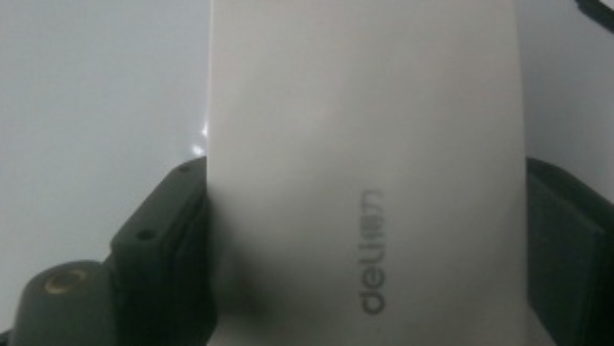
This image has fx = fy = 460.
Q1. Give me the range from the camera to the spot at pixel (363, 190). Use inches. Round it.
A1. 3

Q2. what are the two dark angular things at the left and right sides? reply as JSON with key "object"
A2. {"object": "gripper fingers"}

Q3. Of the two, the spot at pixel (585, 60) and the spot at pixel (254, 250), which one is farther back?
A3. spot at pixel (585, 60)

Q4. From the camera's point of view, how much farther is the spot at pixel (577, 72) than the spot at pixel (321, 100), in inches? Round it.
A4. 7

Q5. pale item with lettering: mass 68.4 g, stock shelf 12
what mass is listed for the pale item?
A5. 68.4 g

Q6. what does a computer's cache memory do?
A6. It keeps frequently used data close to the processor so it can be accessed faster.

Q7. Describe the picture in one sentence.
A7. A plain white rectangular item with a grey deli logo sits between two dark gripper fingers over a pale surface.

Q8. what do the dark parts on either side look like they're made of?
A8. Dark, probably hard plastic

